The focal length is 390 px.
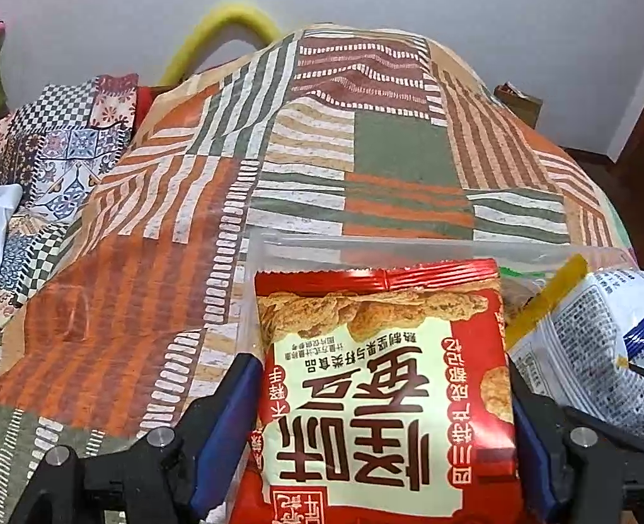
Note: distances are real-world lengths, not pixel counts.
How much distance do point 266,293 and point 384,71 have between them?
437 millimetres

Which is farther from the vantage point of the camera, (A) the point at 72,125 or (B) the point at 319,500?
(A) the point at 72,125

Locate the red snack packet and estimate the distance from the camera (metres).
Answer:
[382, 364], 0.095 metres

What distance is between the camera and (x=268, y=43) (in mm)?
1234

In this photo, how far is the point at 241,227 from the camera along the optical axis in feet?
0.97

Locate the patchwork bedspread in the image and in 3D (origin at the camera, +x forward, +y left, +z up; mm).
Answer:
(375, 156), at (376, -53, 106)

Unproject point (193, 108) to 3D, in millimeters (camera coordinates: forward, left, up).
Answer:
(451, 170, 193)

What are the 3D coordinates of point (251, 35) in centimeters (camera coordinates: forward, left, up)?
(120.8, 27.9, 80.4)

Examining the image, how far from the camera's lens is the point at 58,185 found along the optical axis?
2.108 ft

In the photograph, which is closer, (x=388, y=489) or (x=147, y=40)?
(x=388, y=489)

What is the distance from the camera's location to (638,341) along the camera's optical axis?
0.416 feet

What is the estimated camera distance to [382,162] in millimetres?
374

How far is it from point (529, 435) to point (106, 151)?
829 millimetres

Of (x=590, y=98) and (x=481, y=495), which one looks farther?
(x=590, y=98)

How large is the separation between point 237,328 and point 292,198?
0.408ft

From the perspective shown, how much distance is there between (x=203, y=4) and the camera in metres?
1.10

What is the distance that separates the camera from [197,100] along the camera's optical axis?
46.3cm

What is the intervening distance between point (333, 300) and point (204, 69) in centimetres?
142.6

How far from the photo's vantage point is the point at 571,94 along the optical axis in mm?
1543
